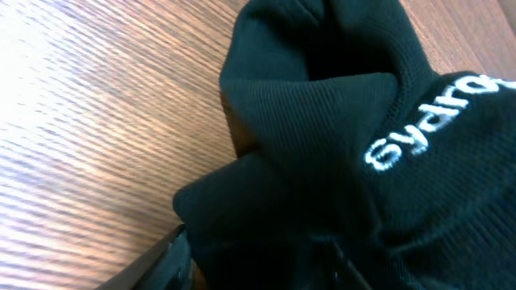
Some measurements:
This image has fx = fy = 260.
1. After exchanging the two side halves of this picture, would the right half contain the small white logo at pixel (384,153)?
no
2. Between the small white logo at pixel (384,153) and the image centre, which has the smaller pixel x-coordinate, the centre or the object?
the centre
